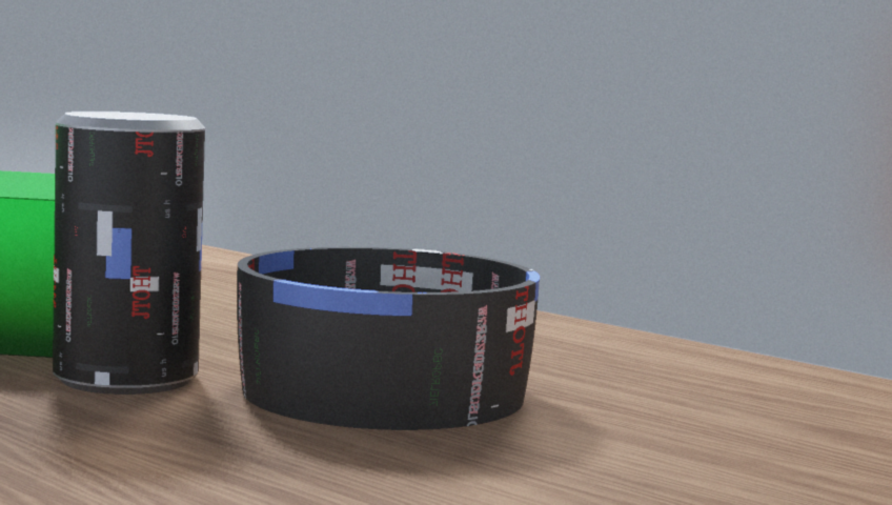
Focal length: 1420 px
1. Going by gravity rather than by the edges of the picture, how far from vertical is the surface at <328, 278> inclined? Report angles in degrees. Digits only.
2
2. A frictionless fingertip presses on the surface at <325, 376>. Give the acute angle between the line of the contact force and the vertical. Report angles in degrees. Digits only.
85
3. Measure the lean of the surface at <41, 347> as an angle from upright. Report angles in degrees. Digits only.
0
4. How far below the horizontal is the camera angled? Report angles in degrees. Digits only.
8
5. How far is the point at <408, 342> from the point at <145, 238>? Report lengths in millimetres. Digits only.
128
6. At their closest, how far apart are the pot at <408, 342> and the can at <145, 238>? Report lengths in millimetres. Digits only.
18
